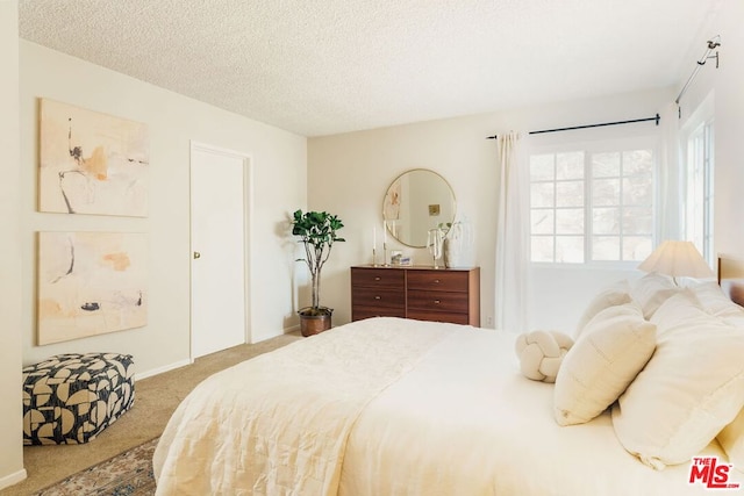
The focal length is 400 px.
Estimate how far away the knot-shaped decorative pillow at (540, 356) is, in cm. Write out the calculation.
Edge pixels: (515, 343), (573, 343)
Real size: about 23.5 cm
Size in pixels = 573 - 515 = 58 px
Distance = focal length * real size / size in pixels = 400 * 23.5 / 58 = 162.1 cm
